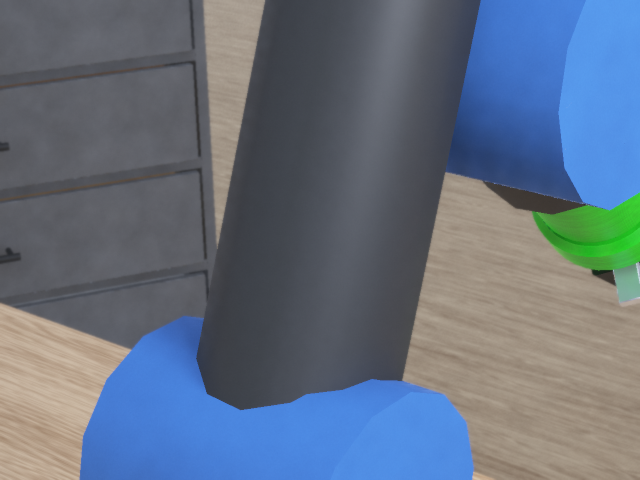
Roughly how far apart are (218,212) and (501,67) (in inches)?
112.99

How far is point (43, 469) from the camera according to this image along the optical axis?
3.143 feet

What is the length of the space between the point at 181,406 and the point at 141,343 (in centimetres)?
4.2

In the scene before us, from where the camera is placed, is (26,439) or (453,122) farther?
(26,439)

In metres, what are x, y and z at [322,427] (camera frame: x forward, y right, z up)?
(0.554, 0.001, -0.065)

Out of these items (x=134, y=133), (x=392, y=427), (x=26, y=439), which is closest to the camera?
(x=392, y=427)

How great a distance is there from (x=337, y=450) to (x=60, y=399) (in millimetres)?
529

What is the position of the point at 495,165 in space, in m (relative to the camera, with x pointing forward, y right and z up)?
(0.606, 0.067, 0.028)

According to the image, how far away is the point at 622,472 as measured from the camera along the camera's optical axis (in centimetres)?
237.6

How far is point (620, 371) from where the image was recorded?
8.805 ft

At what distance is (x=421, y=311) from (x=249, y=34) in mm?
2096

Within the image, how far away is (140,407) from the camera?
592mm

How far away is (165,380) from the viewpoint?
595 millimetres

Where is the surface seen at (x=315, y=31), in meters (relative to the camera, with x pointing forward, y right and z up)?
(0.558, -0.002, 0.073)

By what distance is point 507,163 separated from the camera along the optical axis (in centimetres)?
60.0

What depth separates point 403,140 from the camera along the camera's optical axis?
0.56 metres

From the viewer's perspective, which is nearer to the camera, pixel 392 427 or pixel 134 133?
pixel 392 427

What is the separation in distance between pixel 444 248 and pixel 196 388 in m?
2.64

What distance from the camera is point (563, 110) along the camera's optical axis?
0.57m

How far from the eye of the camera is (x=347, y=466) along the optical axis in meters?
0.55

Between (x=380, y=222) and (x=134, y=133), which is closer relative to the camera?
(x=380, y=222)

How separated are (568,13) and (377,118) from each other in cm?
7.9

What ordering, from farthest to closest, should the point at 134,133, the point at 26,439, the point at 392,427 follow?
the point at 134,133
the point at 26,439
the point at 392,427
